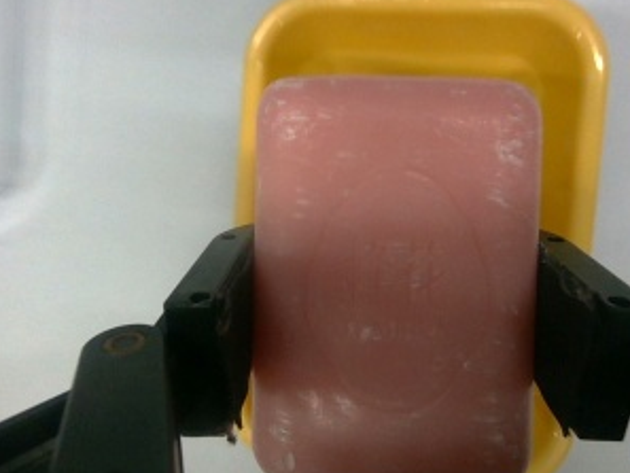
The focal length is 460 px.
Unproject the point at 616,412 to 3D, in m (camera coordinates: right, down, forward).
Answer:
(0.043, 0.025, 0.063)

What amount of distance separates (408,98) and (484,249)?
0.090ft

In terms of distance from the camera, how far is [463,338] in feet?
0.238

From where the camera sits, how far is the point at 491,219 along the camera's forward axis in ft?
0.237

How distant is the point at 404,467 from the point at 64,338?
0.148 meters

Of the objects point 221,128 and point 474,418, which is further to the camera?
point 221,128

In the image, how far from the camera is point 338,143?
0.248ft

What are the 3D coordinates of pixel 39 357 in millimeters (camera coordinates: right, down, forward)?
(-104, 46, 178)

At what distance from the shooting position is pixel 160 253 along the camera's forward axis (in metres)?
0.168

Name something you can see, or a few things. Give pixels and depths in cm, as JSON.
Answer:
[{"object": "yellow soap dish", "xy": [421, 39], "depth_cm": 12.5}, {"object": "pink soap bar", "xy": [397, 283], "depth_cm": 7.3}]

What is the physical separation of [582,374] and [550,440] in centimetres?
6.4

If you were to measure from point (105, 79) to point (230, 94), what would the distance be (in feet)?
0.154

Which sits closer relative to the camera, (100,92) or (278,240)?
(278,240)

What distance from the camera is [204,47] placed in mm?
162

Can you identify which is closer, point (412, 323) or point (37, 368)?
point (412, 323)

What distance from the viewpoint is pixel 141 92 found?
0.546ft

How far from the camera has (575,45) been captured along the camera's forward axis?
0.110 m

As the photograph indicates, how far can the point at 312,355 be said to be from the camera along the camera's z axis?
7.6 centimetres
